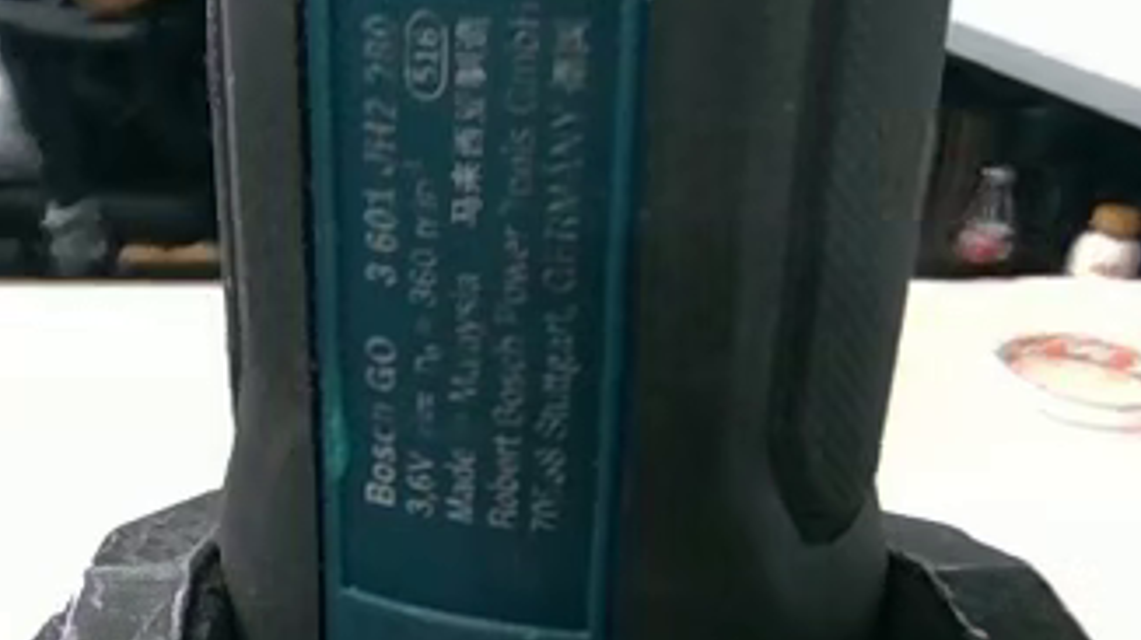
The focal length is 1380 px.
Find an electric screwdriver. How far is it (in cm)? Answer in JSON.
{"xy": [582, 47], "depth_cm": 5.8}
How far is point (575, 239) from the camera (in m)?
0.060
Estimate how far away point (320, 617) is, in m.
0.070
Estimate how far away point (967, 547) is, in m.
0.078
